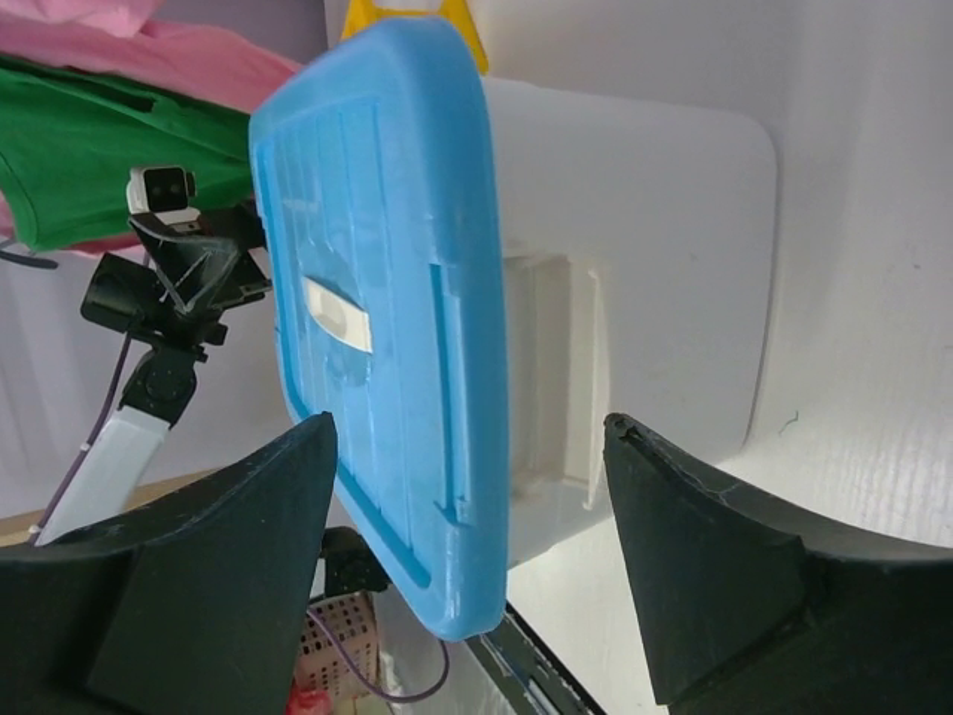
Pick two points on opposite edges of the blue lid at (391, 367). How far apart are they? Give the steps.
Real size ≈ 22.7 cm
Endpoints: (361, 33), (413, 608)
Size in the image = sqrt((413 - 361)^2 + (608 - 33)^2) = 577 px
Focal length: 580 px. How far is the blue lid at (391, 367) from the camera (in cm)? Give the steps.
Distance from the camera = focal length * real size / size in the image = 580 * 22.7 / 577 = 22.8 cm
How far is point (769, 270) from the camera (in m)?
0.277
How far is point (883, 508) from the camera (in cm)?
25.0
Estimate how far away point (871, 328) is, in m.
0.242
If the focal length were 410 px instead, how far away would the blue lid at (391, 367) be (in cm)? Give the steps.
Distance from the camera = focal length * real size / size in the image = 410 * 22.7 / 577 = 16.1 cm
